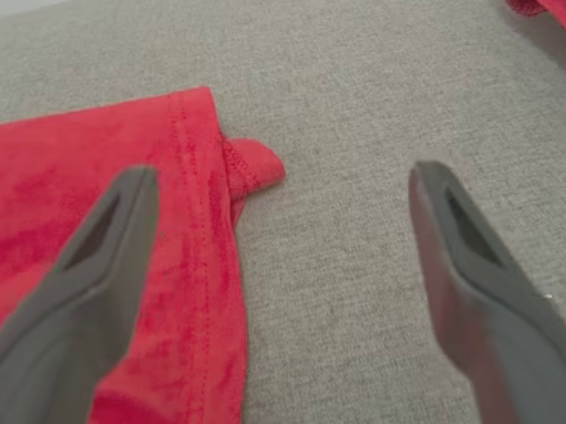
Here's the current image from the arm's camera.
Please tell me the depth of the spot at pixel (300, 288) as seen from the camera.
0.211 m.

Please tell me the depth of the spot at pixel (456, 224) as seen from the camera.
0.094 m.

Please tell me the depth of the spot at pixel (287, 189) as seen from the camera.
0.242 m.

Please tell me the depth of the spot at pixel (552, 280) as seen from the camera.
0.198 m.

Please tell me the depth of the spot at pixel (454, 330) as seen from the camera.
0.086 m.

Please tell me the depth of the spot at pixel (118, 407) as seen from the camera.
0.174 m.

